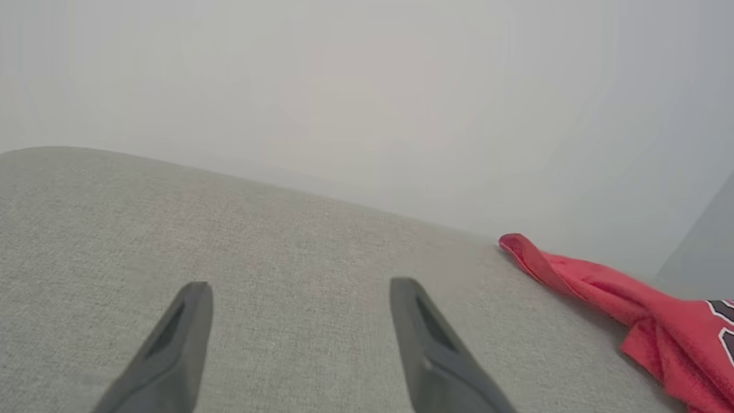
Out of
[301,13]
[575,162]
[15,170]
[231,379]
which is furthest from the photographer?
[575,162]

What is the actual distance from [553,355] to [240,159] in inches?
19.61

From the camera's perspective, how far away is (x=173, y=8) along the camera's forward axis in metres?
0.556

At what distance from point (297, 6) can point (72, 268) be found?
17.14 inches

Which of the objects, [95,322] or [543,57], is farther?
[543,57]

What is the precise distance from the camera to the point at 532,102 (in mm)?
646

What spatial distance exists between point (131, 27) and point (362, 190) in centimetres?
39.5

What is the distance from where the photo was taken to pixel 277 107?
628mm

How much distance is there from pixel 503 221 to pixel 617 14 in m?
0.312

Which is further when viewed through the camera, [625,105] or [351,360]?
[625,105]

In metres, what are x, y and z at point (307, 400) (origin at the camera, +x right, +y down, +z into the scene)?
(-0.031, 0.101, 0.227)

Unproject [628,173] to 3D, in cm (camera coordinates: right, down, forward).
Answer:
(37.8, -4.8, 70.4)

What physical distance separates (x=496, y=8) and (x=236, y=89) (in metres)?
0.350

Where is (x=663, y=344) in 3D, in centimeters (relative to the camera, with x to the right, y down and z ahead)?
(19.7, 9.2, 32.0)

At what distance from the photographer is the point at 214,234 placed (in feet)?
1.089

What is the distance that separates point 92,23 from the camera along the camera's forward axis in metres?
0.558

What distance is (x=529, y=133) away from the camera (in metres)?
0.667

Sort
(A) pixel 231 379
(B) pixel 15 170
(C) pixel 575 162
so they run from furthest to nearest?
(C) pixel 575 162, (B) pixel 15 170, (A) pixel 231 379

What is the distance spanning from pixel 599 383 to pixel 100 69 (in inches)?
26.30

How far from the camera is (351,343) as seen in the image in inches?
10.64

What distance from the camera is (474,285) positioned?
0.369 metres

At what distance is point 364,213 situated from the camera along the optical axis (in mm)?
440
